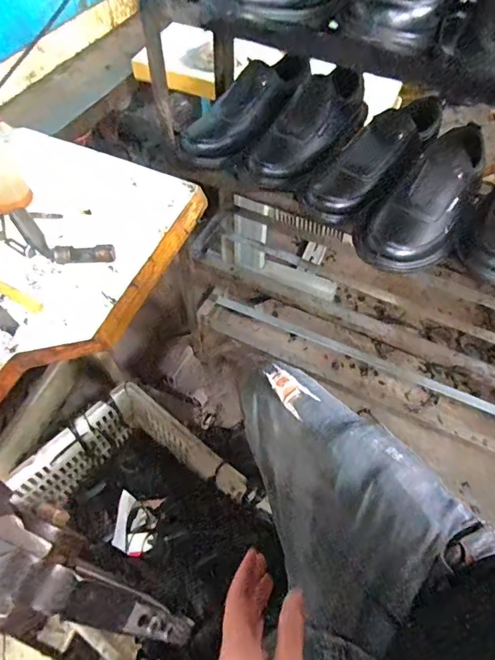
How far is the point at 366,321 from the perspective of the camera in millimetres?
813

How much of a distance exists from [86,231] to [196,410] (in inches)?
27.97

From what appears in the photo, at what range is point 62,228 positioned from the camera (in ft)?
1.960

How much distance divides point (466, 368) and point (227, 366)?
0.675 meters

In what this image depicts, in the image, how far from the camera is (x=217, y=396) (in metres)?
1.251

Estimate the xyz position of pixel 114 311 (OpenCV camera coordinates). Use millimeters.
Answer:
(-169, -24, 538)

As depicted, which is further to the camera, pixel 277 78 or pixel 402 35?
pixel 277 78

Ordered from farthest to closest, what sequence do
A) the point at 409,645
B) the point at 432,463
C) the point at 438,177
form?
the point at 432,463 → the point at 438,177 → the point at 409,645

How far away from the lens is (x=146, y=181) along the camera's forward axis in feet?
2.121

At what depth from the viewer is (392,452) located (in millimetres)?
572

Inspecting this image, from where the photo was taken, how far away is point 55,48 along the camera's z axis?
93.4 centimetres

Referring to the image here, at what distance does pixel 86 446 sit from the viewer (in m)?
0.902

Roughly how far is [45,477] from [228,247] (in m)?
0.701

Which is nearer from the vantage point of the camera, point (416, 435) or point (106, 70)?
point (106, 70)

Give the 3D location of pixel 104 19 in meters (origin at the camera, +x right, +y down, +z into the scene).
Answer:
(-0.339, -0.737, 1.006)

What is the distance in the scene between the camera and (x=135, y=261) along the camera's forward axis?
1.858 ft

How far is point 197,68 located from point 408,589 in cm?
96.7

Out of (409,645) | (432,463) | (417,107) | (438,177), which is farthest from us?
(432,463)

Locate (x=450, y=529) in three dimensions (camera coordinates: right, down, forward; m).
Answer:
(0.239, 0.236, 0.500)

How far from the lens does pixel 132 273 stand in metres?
0.560

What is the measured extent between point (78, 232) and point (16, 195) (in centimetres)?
9.8

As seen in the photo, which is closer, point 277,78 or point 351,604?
point 351,604

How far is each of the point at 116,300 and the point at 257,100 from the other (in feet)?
1.306
